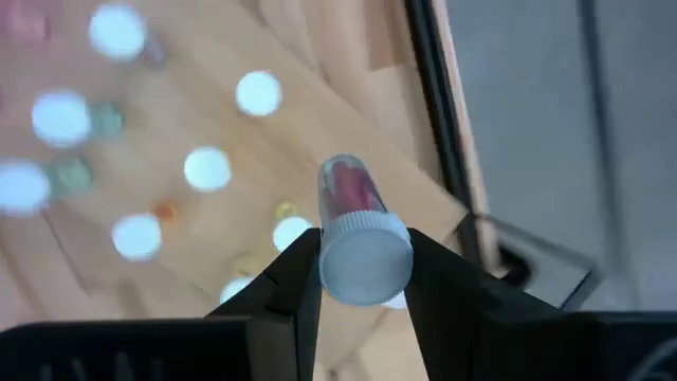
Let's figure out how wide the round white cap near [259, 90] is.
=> roughly 2.7 cm
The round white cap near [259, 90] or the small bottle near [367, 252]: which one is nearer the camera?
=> The small bottle, I think.
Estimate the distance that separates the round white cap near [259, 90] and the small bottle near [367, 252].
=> 15.1 cm or so.
